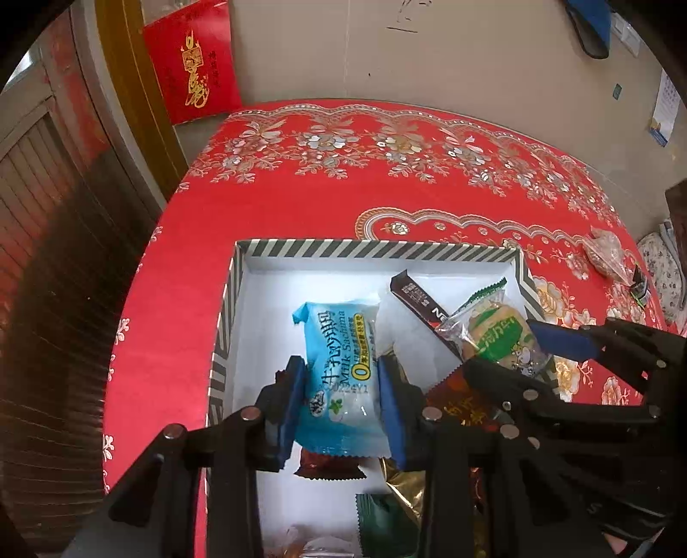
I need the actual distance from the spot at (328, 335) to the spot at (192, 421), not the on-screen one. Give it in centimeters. ~12.6 cm
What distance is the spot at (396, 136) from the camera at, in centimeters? ~31.9 cm
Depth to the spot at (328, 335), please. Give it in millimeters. ~116 mm
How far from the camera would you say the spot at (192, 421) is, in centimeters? ~14.9 cm
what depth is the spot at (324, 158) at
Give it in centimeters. ~28.4 cm
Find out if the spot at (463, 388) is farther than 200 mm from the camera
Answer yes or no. no
